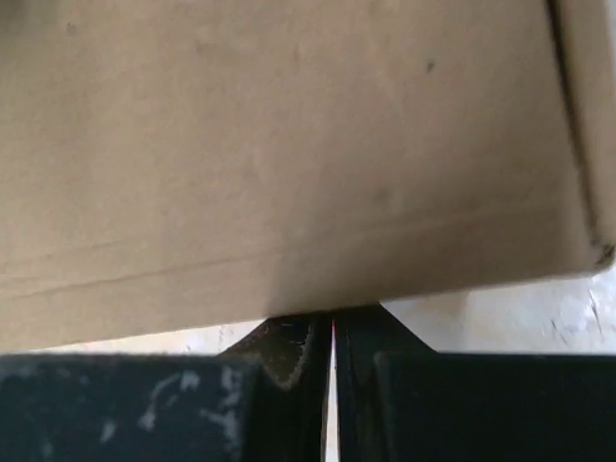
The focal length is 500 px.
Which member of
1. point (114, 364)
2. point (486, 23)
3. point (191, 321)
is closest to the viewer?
point (114, 364)

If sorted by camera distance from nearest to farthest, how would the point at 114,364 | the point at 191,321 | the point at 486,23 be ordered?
the point at 114,364 < the point at 486,23 < the point at 191,321

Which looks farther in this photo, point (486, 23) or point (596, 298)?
point (596, 298)

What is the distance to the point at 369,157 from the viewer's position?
0.098 metres

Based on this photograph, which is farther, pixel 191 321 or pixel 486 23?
pixel 191 321

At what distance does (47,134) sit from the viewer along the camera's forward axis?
0.116 m

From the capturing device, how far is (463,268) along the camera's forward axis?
0.318ft

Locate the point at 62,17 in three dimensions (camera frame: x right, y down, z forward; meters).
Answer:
(-0.055, -0.048, 0.111)

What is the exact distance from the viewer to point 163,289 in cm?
11.3

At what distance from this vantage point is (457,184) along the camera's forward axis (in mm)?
95

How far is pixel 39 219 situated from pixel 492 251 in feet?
0.334

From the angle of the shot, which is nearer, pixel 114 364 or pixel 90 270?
pixel 114 364

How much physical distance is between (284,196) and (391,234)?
0.077ft

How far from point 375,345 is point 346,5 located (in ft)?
0.214

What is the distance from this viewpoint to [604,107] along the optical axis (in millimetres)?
93

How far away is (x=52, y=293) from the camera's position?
0.395 ft

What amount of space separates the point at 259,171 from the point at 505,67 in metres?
0.053

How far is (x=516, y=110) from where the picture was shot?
9.2 cm

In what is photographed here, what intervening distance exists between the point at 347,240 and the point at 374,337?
21 mm

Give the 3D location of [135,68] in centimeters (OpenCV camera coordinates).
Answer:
(-3.7, -3.5, 10.9)

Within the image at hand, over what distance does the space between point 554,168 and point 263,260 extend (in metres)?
0.061

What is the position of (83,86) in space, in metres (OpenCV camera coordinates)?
(-0.050, -0.032, 0.112)

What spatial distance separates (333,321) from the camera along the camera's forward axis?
10.3 centimetres
